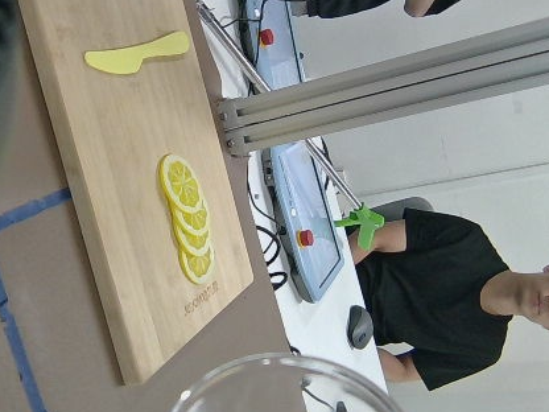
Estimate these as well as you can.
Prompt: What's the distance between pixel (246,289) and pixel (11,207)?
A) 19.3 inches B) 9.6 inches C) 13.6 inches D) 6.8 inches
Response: C)

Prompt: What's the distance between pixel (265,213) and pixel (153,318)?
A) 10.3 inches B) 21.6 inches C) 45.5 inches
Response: B)

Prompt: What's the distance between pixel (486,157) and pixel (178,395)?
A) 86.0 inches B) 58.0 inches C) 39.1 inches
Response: A)

